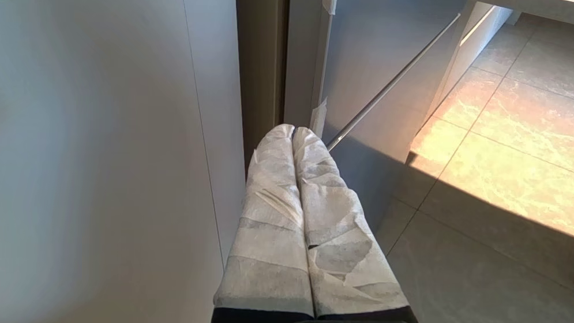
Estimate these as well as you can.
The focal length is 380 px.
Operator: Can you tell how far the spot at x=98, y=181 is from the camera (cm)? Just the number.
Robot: 29.0
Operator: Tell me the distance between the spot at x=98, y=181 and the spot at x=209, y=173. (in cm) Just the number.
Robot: 14.6
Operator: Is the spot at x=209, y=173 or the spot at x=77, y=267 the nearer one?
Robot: spot at x=77, y=267
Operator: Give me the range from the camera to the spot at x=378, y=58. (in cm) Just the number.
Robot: 54.4
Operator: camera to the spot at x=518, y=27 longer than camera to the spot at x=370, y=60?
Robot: Yes
